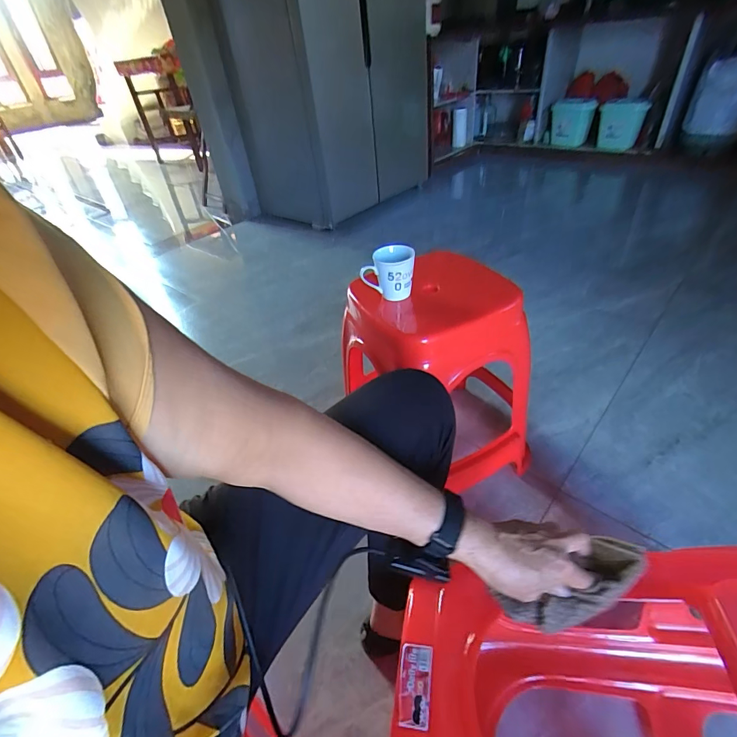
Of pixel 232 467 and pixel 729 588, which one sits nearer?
pixel 232 467

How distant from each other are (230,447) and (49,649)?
0.16 metres

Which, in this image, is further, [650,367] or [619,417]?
[650,367]

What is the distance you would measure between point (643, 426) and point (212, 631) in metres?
1.11

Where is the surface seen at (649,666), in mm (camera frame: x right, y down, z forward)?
(433, 459, 627)

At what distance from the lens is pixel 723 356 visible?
1157 millimetres

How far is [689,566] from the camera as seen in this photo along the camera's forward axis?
460mm

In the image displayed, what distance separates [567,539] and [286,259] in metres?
1.87

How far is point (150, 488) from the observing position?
0.24 meters

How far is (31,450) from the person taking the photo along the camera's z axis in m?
0.16

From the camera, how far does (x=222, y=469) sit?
317 millimetres

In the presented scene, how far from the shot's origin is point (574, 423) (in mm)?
1060

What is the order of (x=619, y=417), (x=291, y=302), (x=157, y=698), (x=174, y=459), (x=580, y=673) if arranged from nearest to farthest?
(x=157, y=698)
(x=174, y=459)
(x=580, y=673)
(x=619, y=417)
(x=291, y=302)

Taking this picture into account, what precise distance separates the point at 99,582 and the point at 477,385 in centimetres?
107.8

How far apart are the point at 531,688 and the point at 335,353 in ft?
3.22

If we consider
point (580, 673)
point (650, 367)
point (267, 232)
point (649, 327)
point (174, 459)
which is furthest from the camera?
point (267, 232)

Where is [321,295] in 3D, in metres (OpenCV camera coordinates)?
(-0.204, -0.318, 1.762)

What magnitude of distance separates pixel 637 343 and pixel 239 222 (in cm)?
219.0

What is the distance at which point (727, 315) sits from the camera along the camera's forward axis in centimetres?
129.4

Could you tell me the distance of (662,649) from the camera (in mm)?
632

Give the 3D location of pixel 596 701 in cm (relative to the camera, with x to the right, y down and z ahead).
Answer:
(35.5, 51.7, 63.2)

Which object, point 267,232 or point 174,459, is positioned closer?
point 174,459

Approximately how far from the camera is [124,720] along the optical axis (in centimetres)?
17.7
